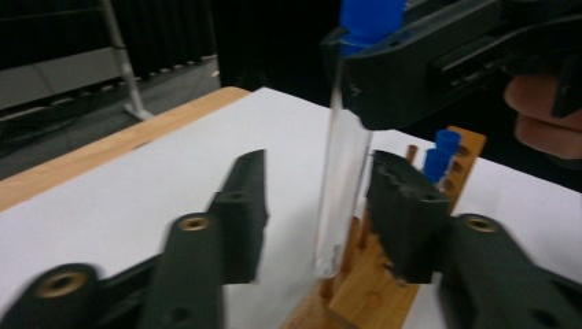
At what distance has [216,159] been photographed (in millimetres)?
395

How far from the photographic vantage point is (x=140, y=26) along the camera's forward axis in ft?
6.493

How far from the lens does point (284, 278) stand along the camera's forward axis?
25.9 cm

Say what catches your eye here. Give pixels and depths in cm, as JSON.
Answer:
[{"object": "wooden rack", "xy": [371, 294], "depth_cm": 15.8}]

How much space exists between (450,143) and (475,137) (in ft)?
0.353

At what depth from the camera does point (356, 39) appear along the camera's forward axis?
0.084 m

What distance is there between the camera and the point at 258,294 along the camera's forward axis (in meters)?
0.247

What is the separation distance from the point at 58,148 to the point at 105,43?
30.26 inches

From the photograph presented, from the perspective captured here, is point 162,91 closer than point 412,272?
No

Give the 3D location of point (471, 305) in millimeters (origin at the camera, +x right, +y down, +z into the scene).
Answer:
(37, 29, 61)

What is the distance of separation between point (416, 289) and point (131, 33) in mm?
2309

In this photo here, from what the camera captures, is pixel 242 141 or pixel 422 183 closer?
pixel 422 183

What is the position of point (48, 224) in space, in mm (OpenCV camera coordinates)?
(-246, 60, 300)

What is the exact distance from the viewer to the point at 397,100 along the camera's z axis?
7.5 cm

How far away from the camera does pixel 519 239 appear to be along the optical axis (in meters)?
0.299

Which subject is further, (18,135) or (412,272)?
(18,135)

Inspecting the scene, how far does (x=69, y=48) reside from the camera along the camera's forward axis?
5.483 feet

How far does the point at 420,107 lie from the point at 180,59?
8.363 feet
